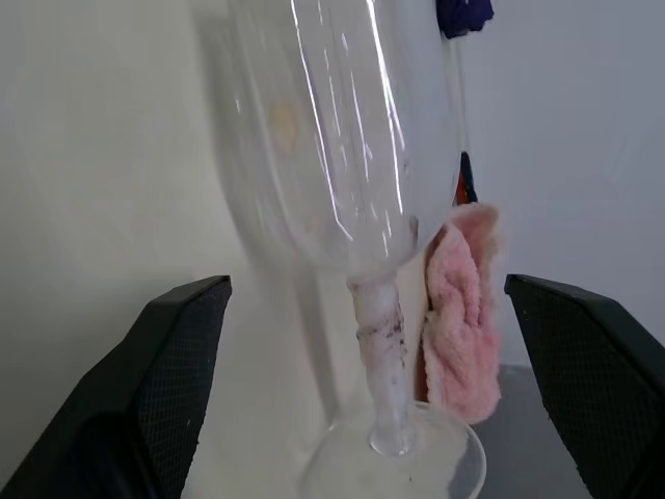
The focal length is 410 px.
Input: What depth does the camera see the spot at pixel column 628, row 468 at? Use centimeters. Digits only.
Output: 6.3
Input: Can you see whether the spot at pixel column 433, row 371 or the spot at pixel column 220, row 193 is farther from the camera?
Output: spot at pixel column 433, row 371
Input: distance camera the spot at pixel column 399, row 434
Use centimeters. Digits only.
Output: 16.1
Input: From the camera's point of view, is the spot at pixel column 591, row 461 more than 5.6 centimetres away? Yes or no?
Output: yes
